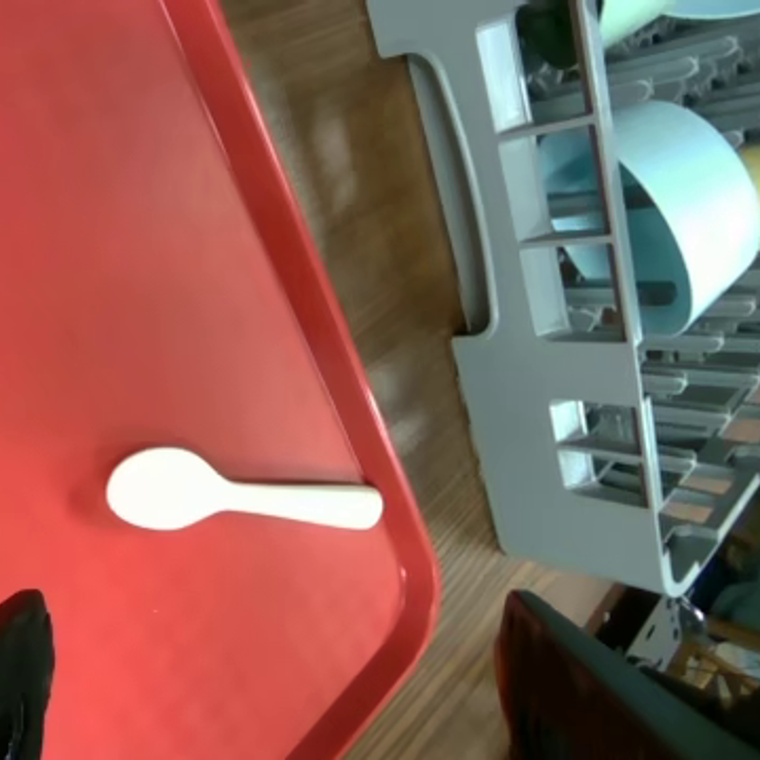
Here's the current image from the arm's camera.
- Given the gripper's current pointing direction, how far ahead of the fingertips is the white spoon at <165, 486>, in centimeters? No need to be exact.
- Approx. 16 centimeters.
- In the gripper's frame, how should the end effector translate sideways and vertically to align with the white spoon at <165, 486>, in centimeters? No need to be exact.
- 5 centimeters to the left; 9 centimeters down.
